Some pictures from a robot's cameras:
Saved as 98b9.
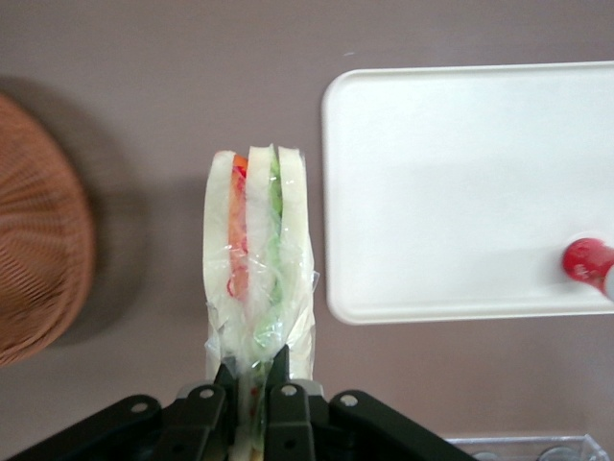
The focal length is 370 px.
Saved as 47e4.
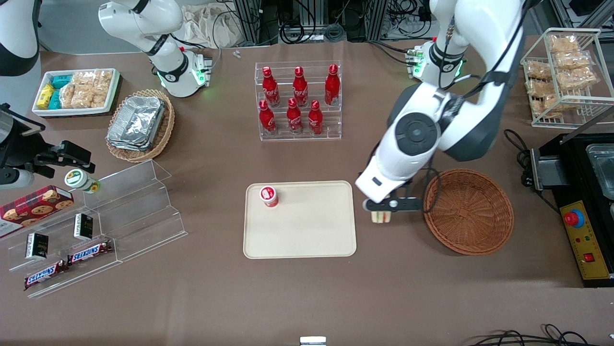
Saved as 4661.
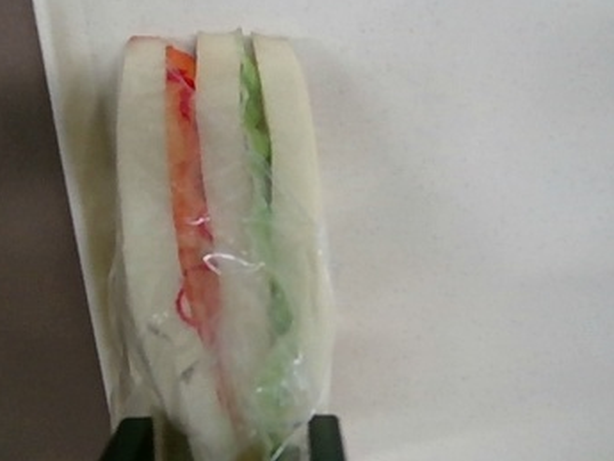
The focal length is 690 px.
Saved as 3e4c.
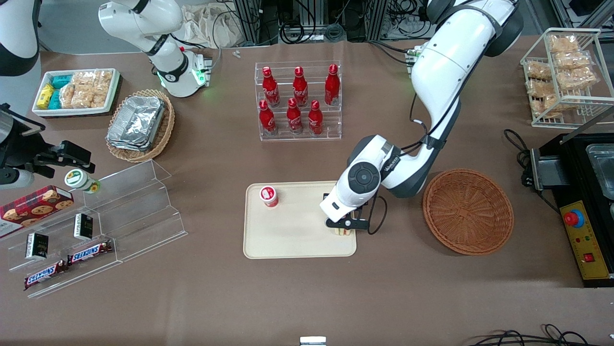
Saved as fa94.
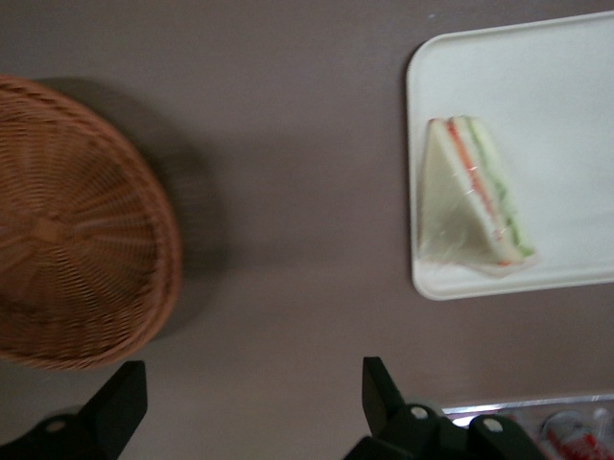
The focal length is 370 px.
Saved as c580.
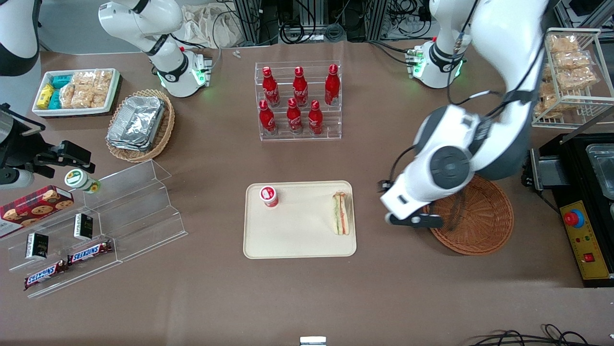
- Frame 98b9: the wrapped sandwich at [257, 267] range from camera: 0.154 m
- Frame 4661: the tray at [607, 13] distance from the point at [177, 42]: 0.130 m
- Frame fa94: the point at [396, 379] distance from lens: 0.469 m
